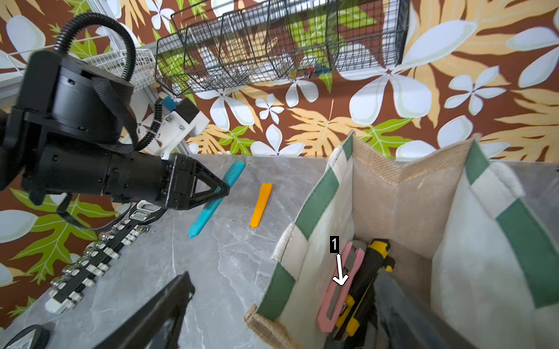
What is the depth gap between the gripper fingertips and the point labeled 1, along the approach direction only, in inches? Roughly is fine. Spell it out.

six inches

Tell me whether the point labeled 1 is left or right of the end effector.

right

